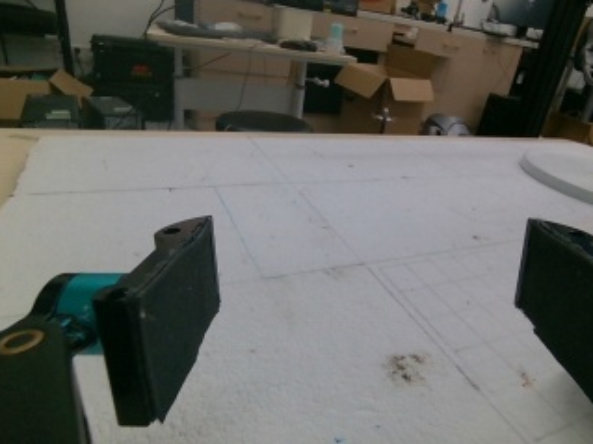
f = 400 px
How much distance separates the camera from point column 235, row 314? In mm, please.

196 mm

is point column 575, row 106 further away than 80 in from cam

Yes

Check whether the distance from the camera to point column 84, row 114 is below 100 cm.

No

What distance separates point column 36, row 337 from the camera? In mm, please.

64 mm

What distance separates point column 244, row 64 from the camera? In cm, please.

234.4 cm

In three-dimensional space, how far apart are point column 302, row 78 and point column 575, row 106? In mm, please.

2737 mm

